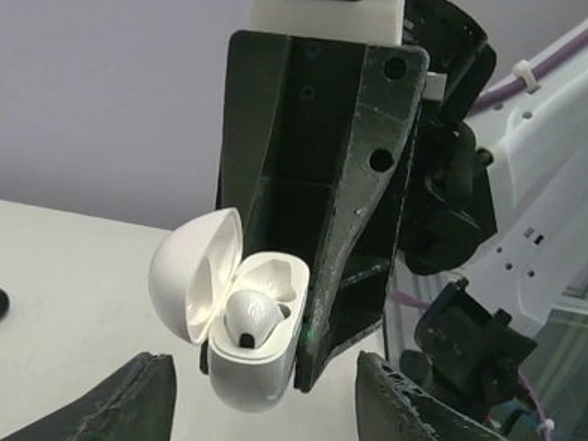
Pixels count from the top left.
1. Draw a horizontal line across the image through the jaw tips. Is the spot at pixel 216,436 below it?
yes
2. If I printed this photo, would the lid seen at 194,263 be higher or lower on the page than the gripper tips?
higher
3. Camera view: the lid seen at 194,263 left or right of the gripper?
left
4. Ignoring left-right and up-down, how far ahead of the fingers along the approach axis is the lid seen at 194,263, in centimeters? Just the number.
1.3
